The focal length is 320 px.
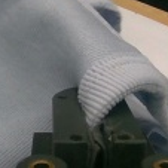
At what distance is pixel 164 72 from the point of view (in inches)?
14.08

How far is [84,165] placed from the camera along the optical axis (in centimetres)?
7.7

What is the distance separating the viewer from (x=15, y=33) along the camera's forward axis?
0.15m

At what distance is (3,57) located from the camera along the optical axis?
15.0 cm

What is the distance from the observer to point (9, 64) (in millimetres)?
149

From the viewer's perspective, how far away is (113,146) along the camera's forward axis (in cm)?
7.8

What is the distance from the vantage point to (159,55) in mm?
387

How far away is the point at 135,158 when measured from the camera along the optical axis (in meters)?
0.08
